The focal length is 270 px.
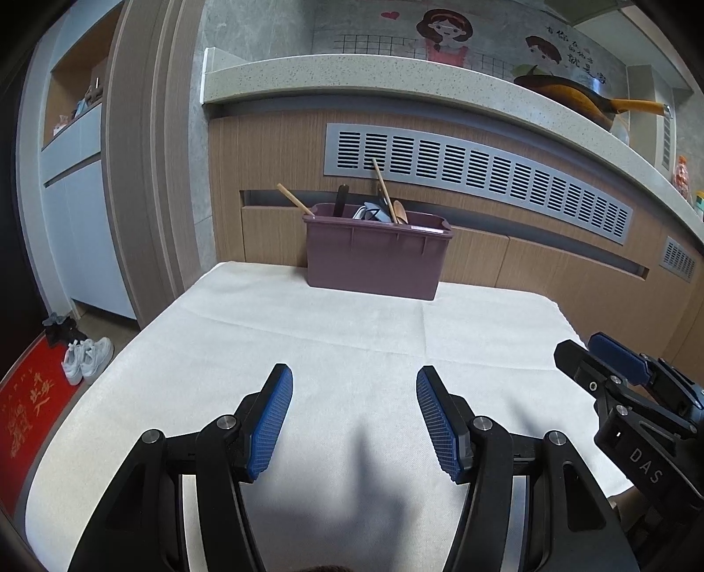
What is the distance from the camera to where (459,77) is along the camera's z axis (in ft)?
0.809

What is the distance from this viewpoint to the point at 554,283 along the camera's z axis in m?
0.401

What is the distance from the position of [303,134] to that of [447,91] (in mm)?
210

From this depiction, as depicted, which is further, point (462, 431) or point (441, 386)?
point (441, 386)

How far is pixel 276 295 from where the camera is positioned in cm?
35.1

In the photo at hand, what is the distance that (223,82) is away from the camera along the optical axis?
0.896ft

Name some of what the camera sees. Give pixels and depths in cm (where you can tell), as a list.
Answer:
- purple plastic bin (376, 260): 34.5 cm
- black handle (341, 200): 37.5 cm
- slotted grey vent (475, 176): 33.6 cm
- yellow-handled pan (585, 99)
- speckled countertop (396, 75): 26.0 cm
- white cloth (308, 335): 29.0 cm

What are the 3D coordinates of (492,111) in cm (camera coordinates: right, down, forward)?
(18.9, -25.1, 27.0)

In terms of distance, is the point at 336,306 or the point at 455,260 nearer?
the point at 336,306

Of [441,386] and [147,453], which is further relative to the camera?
[441,386]

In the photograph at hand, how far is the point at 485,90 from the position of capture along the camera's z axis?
0.818 feet

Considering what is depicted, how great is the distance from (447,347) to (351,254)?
0.541 feet

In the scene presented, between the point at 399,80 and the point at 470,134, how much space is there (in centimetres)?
12.4

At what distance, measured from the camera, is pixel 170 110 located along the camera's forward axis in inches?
8.89

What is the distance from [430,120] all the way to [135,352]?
466mm

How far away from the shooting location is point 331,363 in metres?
0.258

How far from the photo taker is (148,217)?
288mm

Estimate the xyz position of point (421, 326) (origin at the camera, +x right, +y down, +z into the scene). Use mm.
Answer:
(81, 36, 319)
